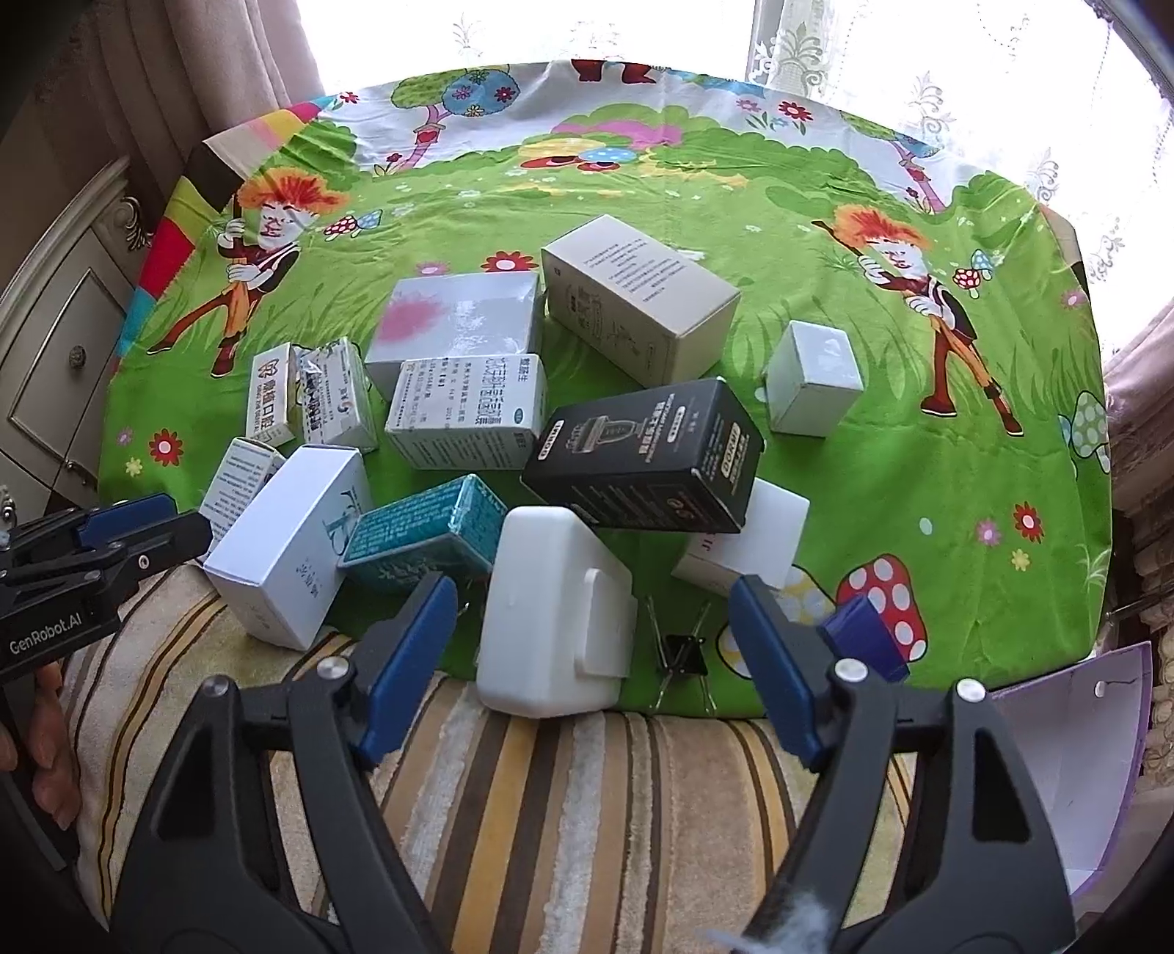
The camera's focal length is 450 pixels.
Q: Relative to the camera, what is the 3D location of the black binder clip? Give three values in centimeters along the axes x right, y down, z forward.
A: 3.2, 7.2, 15.7
